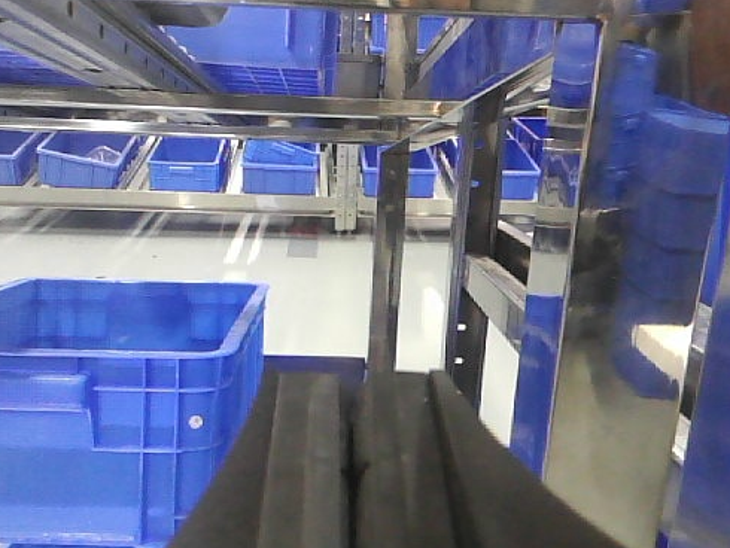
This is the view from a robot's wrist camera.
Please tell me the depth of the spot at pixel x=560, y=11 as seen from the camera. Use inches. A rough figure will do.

8 inches

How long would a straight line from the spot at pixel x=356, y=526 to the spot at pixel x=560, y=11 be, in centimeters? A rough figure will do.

16 centimeters

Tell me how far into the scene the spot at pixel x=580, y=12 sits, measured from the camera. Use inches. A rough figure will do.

8 inches

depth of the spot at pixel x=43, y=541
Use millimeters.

627 millimeters

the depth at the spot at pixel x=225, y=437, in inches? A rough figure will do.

25 inches

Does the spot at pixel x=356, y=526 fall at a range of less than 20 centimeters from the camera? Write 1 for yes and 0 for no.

1

